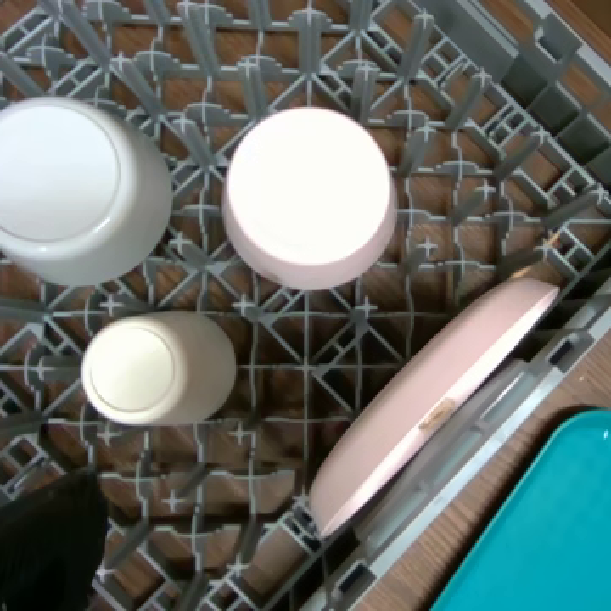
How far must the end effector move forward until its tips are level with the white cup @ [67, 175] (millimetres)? Approx. 244 millimetres.
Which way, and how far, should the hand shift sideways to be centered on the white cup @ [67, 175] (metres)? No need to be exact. 0.17 metres to the left.
